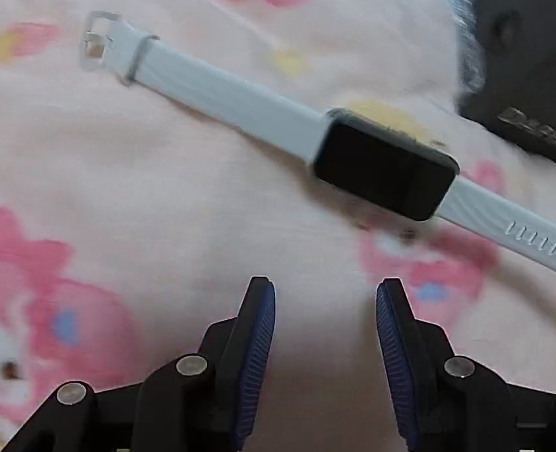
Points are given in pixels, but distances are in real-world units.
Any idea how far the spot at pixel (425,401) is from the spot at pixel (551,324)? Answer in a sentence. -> Measured point to point, the spot at pixel (425,401) and the spot at pixel (551,324) are 0.124 m apart.
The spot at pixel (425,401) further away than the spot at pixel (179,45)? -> no
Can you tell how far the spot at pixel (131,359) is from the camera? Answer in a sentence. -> In camera coordinates, the spot at pixel (131,359) has a depth of 0.110 m.
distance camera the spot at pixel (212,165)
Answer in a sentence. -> The distance between the camera and the spot at pixel (212,165) comes out to 0.128 m.
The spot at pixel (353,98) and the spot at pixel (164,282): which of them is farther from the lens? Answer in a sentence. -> Ranking the spot at pixel (353,98) and the spot at pixel (164,282) by depth, the farther comes out as the spot at pixel (353,98).
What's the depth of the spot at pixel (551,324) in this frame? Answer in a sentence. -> The distance between the camera and the spot at pixel (551,324) comes out to 0.152 m.
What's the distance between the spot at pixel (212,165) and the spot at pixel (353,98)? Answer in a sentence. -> The segment joining the spot at pixel (212,165) and the spot at pixel (353,98) has a length of 0.062 m.
